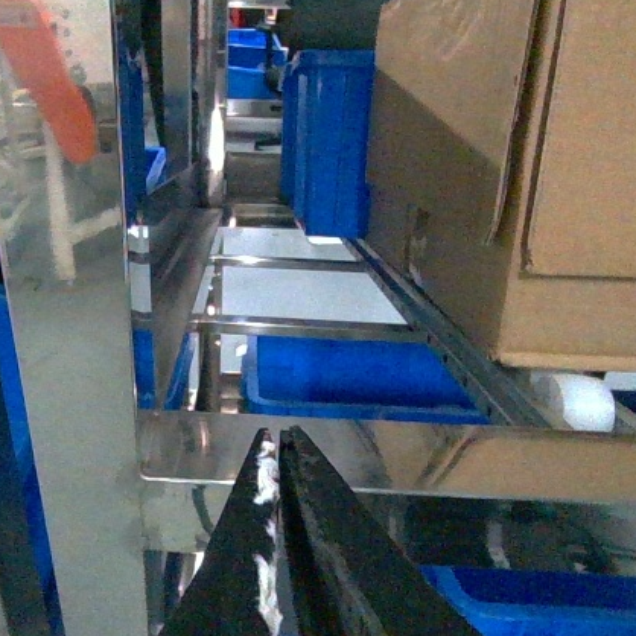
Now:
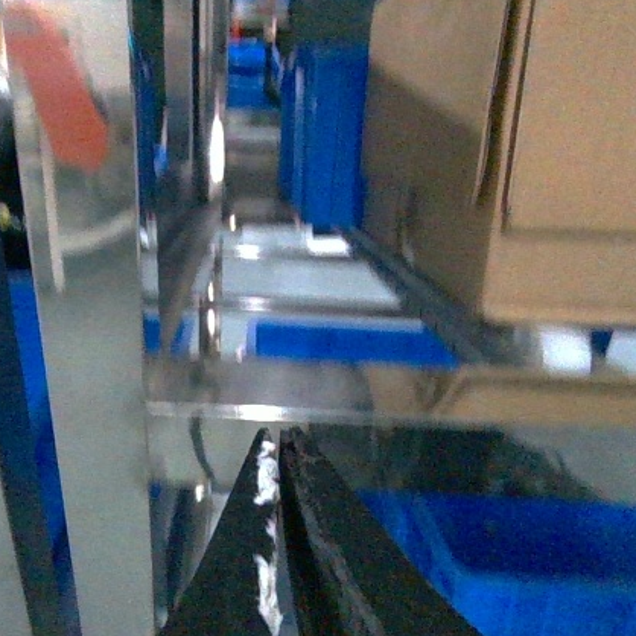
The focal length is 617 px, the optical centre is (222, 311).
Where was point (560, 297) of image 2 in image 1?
[582, 341]
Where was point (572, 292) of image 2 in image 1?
[595, 337]
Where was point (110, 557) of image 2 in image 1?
[103, 626]
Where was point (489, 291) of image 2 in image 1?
[506, 336]
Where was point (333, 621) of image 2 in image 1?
on the gripper
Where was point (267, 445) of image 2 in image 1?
on the gripper
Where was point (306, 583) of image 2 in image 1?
on the gripper
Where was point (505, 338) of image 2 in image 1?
[522, 379]
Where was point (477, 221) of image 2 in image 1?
[493, 258]
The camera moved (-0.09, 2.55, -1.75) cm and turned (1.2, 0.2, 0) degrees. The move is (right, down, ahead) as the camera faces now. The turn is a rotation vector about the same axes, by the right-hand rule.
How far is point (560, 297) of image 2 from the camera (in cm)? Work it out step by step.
Same point in image 1: (582, 341)
Lens distortion: small
Without the rotation = (582, 341) rotated by (-1.2, -0.2, 0) degrees = (580, 354)
Disparity in y = 354 - 297 = 57 px
Pixels from centre = 354 - 311 = 43 px
Depth = (focal length * move down - pixels from centre * move ahead) / disparity = (617 * 2.55 - 43 * (-1.75)) / 57 = (1573.35 - (-75.25)) / 57 = 1648.6 / 57 = 28.9 cm
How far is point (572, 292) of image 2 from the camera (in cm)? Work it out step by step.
Same point in image 1: (595, 337)
Lens distortion: small
Without the rotation = (595, 337) rotated by (-1.2, -0.2, 0) degrees = (592, 350)
Disparity in y = 350 - 292 = 58 px
Pixels from centre = 350 - 311 = 39 px
Depth = (focal length * move down - pixels from centre * move ahead) / disparity = (617 * 2.55 - 39 * (-1.75)) / 58 = (1573.35 - (-68.25)) / 58 = 1641.6 / 58 = 28.3 cm
